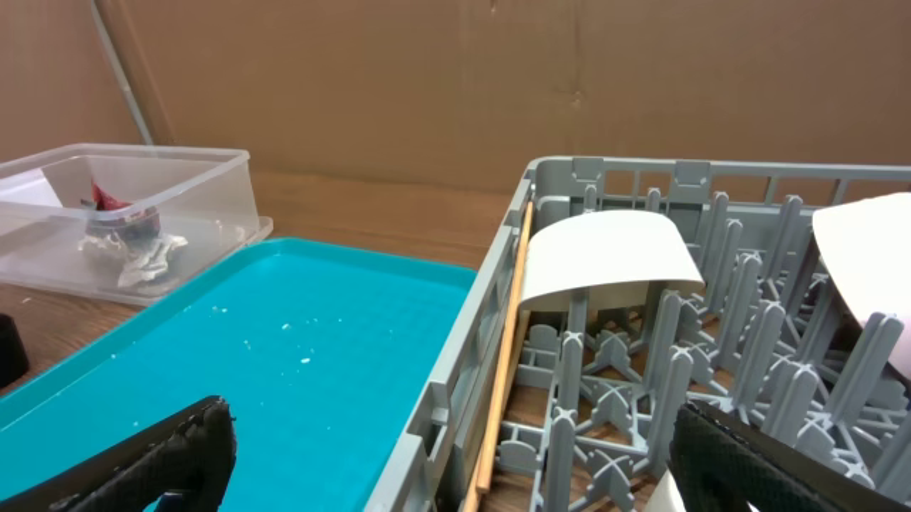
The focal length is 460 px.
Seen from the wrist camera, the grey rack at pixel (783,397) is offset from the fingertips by 0.156 m right.
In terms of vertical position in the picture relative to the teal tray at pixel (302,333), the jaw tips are further down.
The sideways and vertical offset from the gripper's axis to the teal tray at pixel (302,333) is 0.131 m left and 0.158 m down.
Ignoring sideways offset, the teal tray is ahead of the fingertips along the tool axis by 0.263 m.
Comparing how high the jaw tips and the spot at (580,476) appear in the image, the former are higher.
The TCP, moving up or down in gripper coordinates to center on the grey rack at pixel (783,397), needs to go 0.080 m down.
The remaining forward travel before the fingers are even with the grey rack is 0.098 m.
